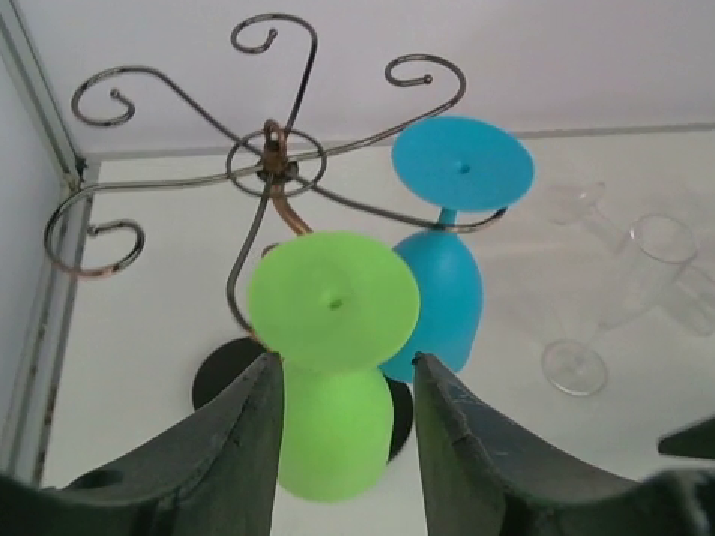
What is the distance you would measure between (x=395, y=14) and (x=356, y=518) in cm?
58.6

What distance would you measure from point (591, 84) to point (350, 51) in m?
0.36

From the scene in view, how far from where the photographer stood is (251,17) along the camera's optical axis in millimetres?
717

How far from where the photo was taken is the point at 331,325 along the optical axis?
25.0 cm

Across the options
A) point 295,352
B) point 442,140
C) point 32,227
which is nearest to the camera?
point 295,352

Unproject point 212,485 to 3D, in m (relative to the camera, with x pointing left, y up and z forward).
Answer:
(0.018, -0.027, 0.072)

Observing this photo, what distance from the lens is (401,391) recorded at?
0.58 meters

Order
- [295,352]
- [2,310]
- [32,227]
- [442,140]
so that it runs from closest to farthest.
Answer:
[295,352]
[442,140]
[2,310]
[32,227]

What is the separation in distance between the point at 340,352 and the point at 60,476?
42.4 cm

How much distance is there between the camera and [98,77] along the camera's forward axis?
29.16 inches

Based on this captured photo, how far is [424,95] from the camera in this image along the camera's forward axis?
83.5cm

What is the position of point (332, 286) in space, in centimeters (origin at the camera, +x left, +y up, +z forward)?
(1.1, -0.8, 26.4)

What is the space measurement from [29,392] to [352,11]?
576 millimetres

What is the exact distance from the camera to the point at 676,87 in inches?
34.50

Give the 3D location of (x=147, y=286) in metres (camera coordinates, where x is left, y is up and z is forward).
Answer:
(0.242, -0.021, 0.673)

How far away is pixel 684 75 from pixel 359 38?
0.49 meters

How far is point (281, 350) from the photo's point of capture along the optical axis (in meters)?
0.24

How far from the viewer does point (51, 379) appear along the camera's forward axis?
23.82 inches

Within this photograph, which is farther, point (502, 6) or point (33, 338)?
point (502, 6)

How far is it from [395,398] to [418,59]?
1.511ft

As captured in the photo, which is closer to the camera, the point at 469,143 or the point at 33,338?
the point at 469,143

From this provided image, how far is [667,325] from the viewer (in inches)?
26.47

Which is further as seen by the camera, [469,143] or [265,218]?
[265,218]
